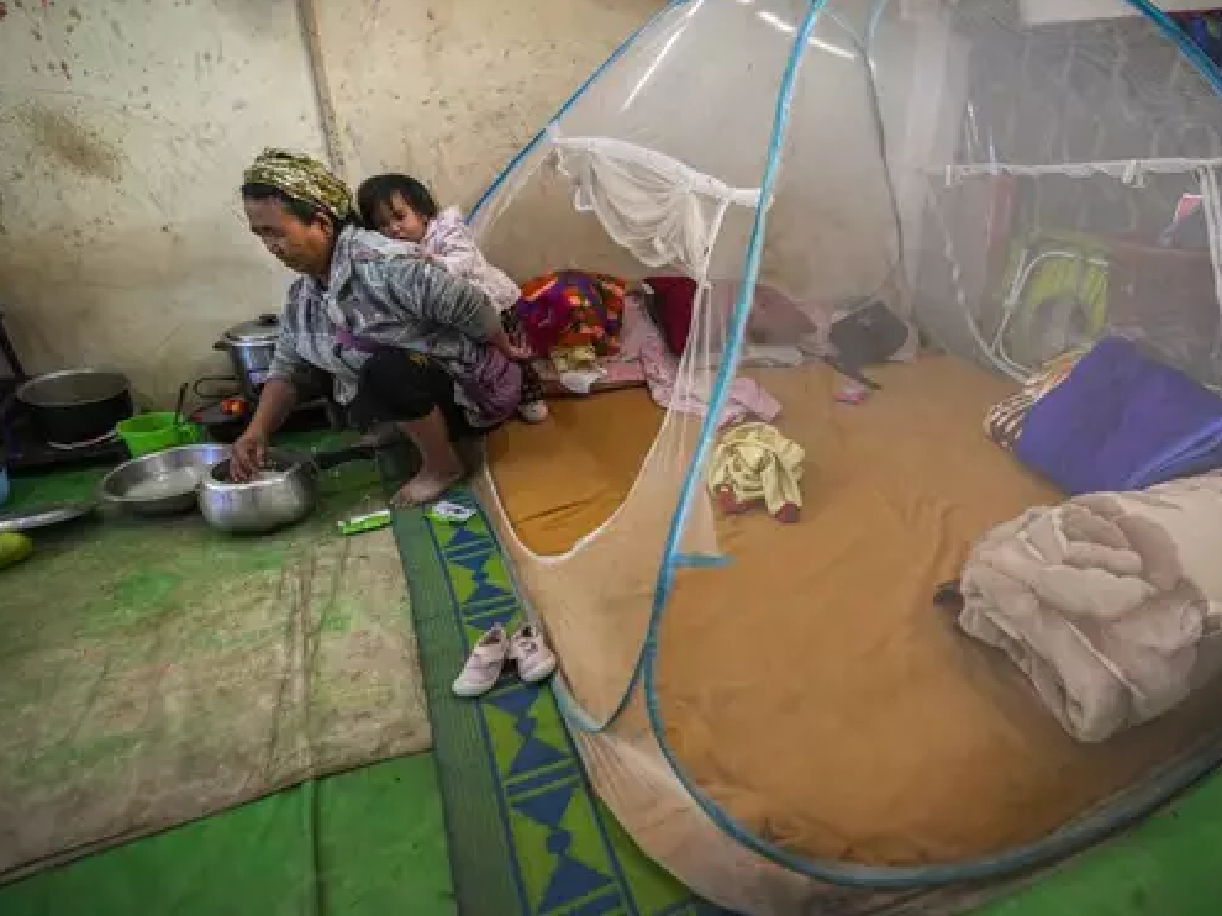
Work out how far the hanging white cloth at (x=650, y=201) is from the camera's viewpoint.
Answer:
Roughly 6.3 feet
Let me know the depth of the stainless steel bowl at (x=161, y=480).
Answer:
Roughly 6.7 feet
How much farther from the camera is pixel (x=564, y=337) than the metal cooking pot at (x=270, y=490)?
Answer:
Roughly 1.6 feet
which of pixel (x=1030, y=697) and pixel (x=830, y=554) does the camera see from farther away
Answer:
Pixel (x=830, y=554)
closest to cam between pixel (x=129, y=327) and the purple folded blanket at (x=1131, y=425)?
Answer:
The purple folded blanket at (x=1131, y=425)
